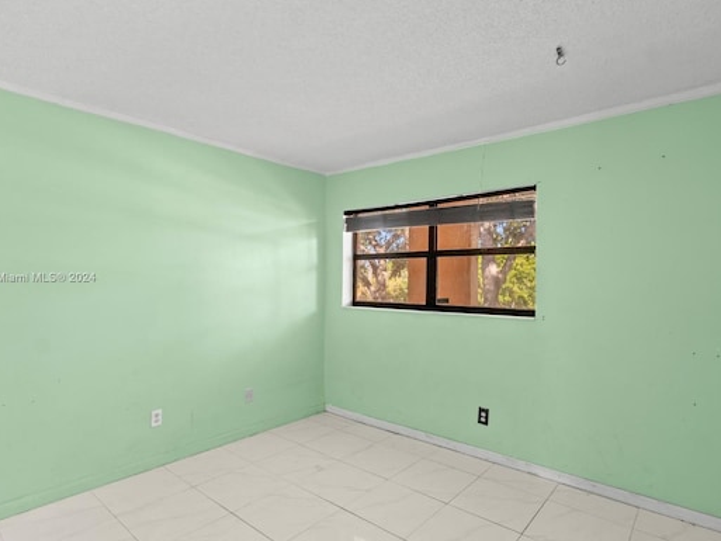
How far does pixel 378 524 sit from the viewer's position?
7.37 ft

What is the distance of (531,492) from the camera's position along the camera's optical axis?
259cm

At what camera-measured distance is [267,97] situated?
2502 mm

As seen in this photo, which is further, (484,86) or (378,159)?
(378,159)

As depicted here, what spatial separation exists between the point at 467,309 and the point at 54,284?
2814 mm

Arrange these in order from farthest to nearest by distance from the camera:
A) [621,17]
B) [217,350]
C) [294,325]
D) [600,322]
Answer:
[294,325] > [217,350] > [600,322] > [621,17]

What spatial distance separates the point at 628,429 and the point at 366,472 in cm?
169

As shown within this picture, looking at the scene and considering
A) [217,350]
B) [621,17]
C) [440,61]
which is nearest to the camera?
[621,17]

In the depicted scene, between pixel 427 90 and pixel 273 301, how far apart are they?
2.20 m

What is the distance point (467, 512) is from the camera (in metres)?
2.36

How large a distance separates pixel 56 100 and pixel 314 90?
1.55 metres

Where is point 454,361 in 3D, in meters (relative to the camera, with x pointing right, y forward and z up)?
(0.74, 3.26, -0.72)

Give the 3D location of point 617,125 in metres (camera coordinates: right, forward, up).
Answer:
(1.59, 2.58, 0.90)

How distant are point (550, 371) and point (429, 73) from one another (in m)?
2.04

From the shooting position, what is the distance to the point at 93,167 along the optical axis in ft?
8.80

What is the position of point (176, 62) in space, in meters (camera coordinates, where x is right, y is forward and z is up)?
(-0.92, 2.11, 1.04)

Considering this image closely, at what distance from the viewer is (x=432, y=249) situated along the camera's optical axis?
3579 millimetres

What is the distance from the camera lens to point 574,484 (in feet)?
8.75

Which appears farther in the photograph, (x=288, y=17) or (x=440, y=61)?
(x=440, y=61)

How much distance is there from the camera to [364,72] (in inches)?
85.8

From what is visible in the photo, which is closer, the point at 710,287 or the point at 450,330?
the point at 710,287

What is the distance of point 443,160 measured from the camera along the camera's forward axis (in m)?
3.38

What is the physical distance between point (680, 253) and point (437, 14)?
1.90m
